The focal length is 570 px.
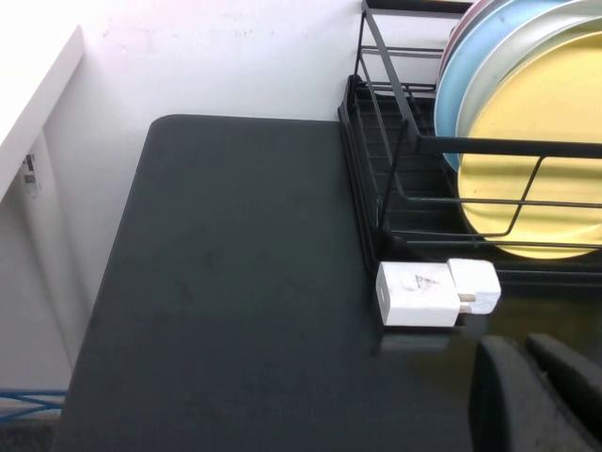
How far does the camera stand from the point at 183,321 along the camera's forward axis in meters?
0.425

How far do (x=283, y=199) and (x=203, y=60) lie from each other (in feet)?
0.646

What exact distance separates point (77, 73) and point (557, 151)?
1.622ft

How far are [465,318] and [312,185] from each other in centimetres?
21.0

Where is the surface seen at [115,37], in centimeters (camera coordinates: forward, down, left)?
(60.8, -20.8, 19.3)

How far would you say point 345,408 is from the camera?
0.377 meters

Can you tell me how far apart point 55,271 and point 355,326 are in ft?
1.390

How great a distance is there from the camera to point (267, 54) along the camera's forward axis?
635 millimetres

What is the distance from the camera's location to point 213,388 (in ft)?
1.250

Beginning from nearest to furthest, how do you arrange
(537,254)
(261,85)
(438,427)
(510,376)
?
(510,376)
(438,427)
(537,254)
(261,85)

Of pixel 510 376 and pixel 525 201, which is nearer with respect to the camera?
pixel 510 376

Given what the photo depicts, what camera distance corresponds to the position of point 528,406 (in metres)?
0.082

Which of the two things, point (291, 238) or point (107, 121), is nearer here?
point (291, 238)

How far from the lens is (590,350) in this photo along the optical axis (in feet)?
1.421

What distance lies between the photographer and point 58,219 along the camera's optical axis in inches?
25.67

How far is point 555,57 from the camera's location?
0.444m

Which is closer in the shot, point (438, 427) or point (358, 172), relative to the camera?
point (438, 427)

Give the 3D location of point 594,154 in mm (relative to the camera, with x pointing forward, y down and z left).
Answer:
(408, -56, -212)

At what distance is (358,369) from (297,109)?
374mm

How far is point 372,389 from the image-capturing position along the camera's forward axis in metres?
0.391

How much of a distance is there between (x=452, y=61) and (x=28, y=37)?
0.421 m

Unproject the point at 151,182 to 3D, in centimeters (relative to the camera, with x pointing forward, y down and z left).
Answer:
(56.1, -5.0, 14.3)

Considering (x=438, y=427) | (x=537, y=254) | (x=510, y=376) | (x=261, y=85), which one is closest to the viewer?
(x=510, y=376)
